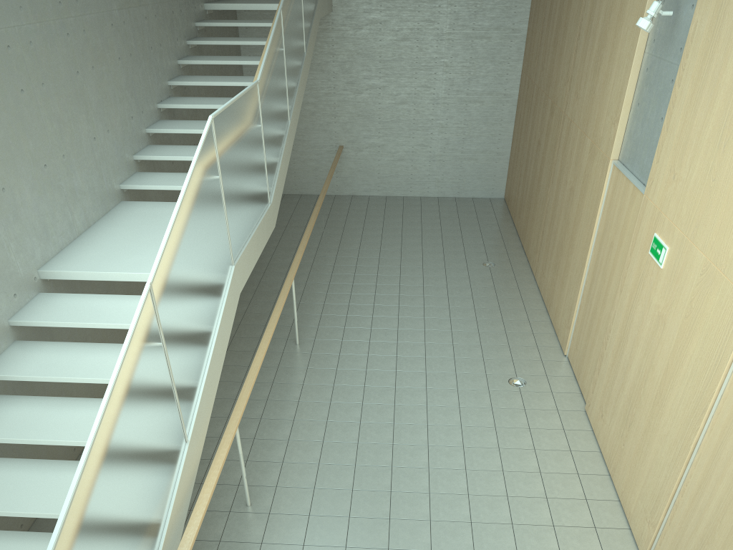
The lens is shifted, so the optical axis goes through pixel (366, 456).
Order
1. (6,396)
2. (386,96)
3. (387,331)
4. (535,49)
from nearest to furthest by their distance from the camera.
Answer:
(6,396) < (387,331) < (535,49) < (386,96)

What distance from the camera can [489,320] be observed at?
7.53 m

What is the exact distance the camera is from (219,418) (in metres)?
5.91

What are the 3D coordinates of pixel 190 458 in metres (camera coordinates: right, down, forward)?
(-1.10, 0.01, 3.79)

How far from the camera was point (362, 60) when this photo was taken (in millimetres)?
10164

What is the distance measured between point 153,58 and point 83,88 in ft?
6.11

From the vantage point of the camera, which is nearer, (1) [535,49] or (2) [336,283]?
(2) [336,283]

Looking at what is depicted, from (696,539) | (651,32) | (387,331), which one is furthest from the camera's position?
(387,331)

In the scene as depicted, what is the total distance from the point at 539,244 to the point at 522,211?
1630 millimetres

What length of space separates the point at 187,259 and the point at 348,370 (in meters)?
3.09

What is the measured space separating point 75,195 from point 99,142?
0.76 m

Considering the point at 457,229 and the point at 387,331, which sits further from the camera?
the point at 457,229

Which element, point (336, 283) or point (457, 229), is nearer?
point (336, 283)

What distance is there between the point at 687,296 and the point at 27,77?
4971 mm

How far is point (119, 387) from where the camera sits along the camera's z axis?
2.83 meters

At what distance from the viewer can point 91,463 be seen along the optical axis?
2595 mm

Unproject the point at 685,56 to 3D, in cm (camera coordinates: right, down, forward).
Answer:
(216, -271, 413)

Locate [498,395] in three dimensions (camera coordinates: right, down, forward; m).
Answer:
(1.35, -0.63, 6.23)

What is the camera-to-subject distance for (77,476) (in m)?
2.48

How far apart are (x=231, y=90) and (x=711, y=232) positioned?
8.66 m

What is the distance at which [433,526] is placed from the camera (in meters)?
4.78

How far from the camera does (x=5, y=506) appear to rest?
3.58 m

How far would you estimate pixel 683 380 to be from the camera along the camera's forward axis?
13.0 ft
